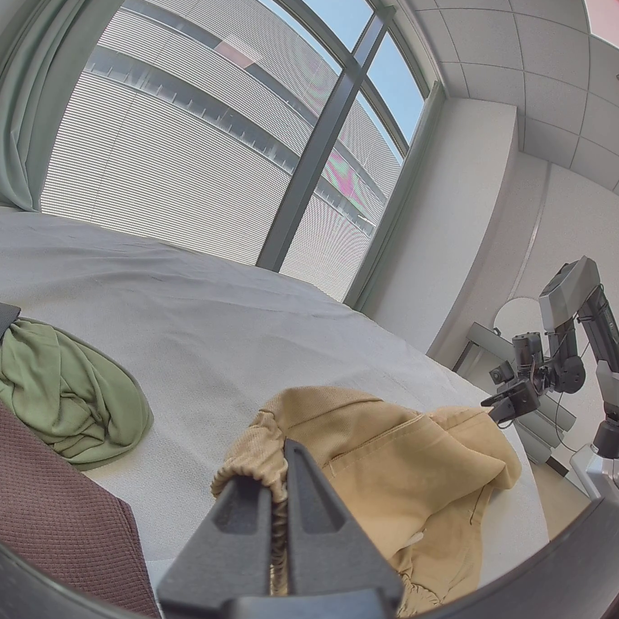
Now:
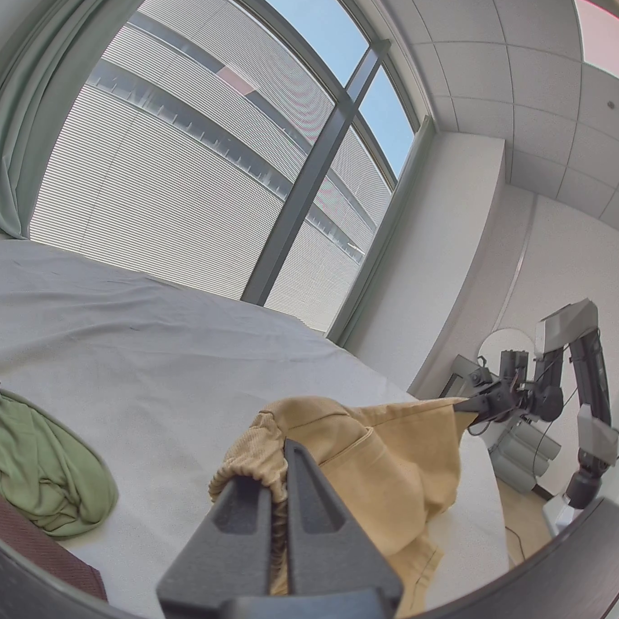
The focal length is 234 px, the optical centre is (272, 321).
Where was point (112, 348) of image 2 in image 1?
[137, 292]
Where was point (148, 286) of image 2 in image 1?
[164, 249]
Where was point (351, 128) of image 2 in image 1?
[359, 96]
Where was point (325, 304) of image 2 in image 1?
[339, 271]
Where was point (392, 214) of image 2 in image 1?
[403, 183]
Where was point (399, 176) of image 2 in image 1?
[410, 143]
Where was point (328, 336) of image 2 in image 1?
[344, 302]
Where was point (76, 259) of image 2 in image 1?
[90, 226]
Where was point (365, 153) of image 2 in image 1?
[374, 122]
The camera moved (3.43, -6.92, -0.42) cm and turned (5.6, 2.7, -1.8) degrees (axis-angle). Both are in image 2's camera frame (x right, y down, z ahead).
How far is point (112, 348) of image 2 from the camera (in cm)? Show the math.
Same point in image 1: (137, 292)
Lens distortion: too large to triangulate
Depth ~ 36.1 cm
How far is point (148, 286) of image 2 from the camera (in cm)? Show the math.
Same point in image 1: (164, 249)
Lens distortion: too large to triangulate
Depth ~ 80.1 cm
